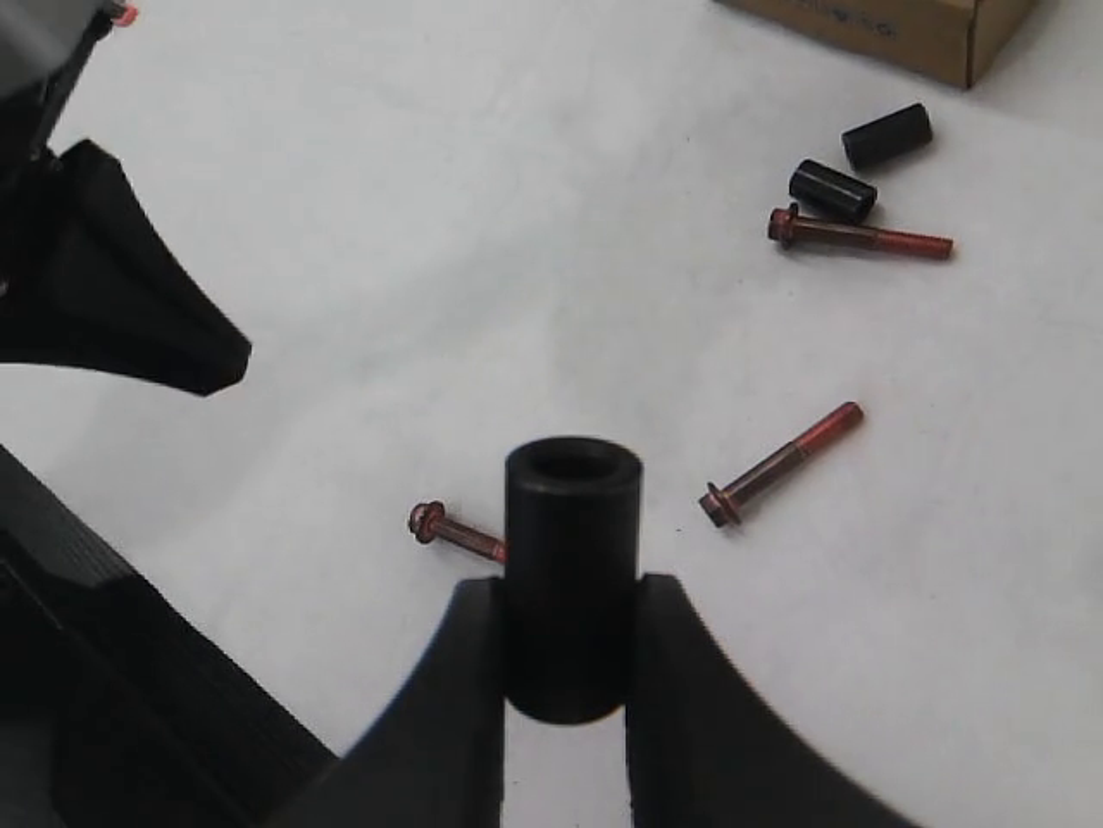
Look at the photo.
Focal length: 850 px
Judging by the image, how wide do you think the black sleeve is, in inches? Just the number.
0.7
How far from the camera would you say the black sleeve is, in inches? Just the number.
4.0
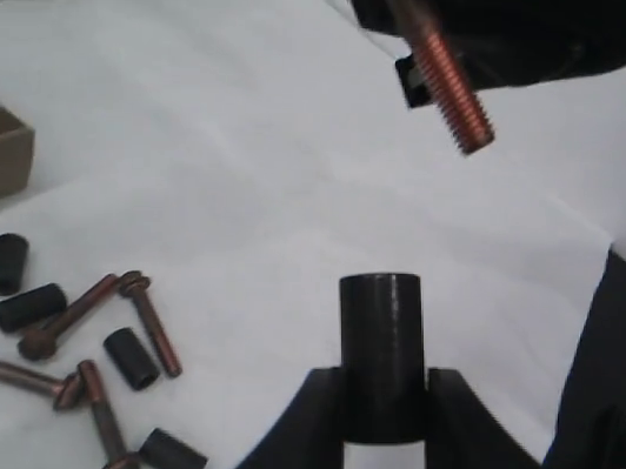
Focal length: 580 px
How far from the camera would you say the black sleeve is, in inches? Just the number.
4.7
